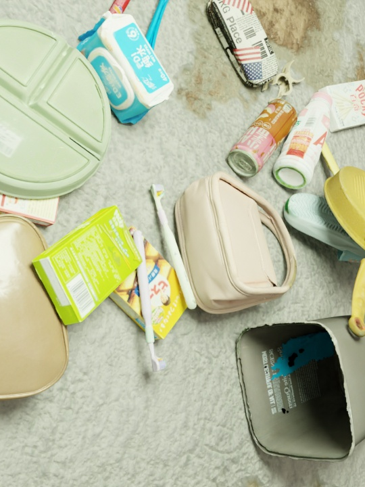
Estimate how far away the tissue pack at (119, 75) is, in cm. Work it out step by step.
Edge pixels: (99, 19), (150, 110)
Physical span parallel to the image plane ≈ 14.3 cm
Span in the image = √((150 - 99)² + (110 - 19)²) = 104 px
Focal length ≈ 620 px
Distance = focal length × physical span / span in the image = 620 × 14.3 / 104 = 85.2 cm
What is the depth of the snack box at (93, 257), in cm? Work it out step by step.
Edge pixels: (49, 296), (131, 235)
Physical span parallel to the image plane ≈ 12.3 cm
Span in the image = √((131 - 49)² + (296 - 235)²) = 102 px
Distance = focal length × physical span / span in the image = 620 × 12.3 / 102 = 74.8 cm
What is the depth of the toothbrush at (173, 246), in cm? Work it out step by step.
Edge pixels: (154, 183), (190, 308)
Physical span parallel to the image plane ≈ 18.4 cm
Span in the image = √((190 - 154)² + (308 - 183)²) = 130 px
Distance = focal length × physical span / span in the image = 620 × 18.4 / 130 = 87.8 cm
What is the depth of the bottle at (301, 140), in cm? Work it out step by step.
Edge pixels: (328, 94), (284, 187)
Physical span parallel to the image plane ≈ 18.1 cm
Span in the image = √((328 - 284)² + (187 - 94)²) = 103 px
Distance = focal length × physical span / span in the image = 620 × 18.1 / 103 = 109.0 cm
